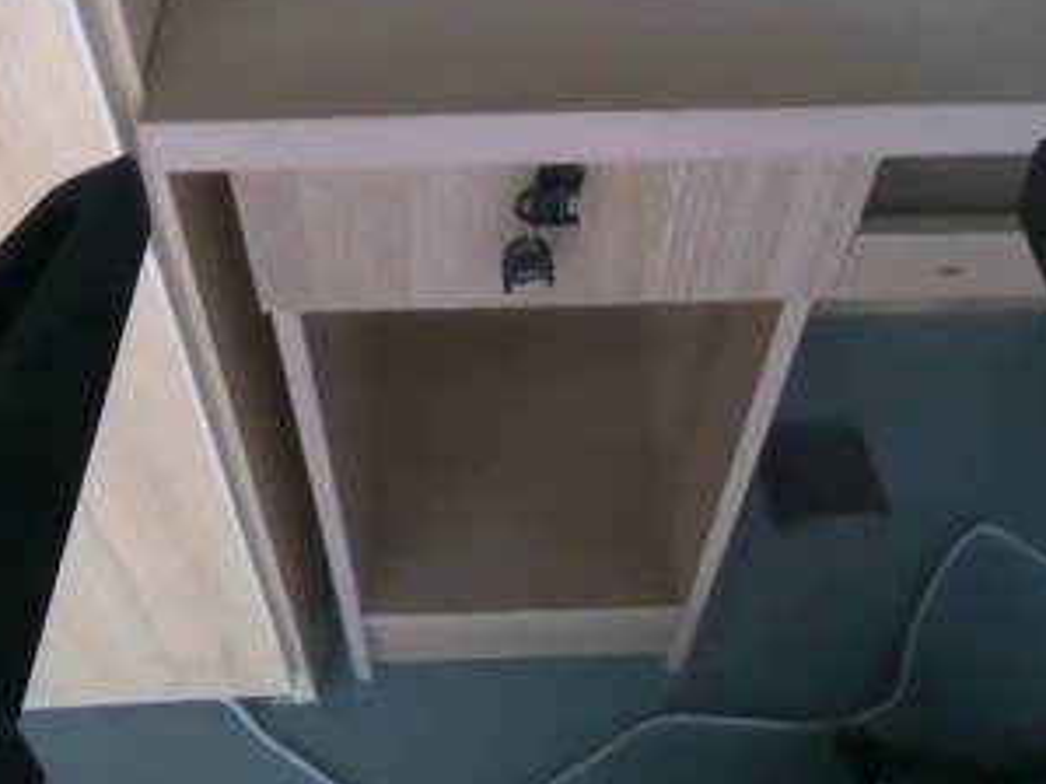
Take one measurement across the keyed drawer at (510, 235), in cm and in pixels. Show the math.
Actual size ≈ 28.8 cm
Edges: (251, 242), (852, 228)
Apparent size = sqrt((852 - 251)^2 + (242 - 228)^2) = 601 px
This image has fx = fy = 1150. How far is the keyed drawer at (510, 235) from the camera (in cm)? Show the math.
Distance from the camera = focal length * actual size / apparent size = 1150 * 28.8 / 601 = 55.1 cm
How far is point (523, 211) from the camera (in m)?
0.51
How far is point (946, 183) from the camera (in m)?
0.57
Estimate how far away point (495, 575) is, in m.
0.94
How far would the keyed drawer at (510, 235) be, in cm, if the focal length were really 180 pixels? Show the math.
Distance from the camera = focal length * actual size / apparent size = 180 * 28.8 / 601 = 8.6 cm
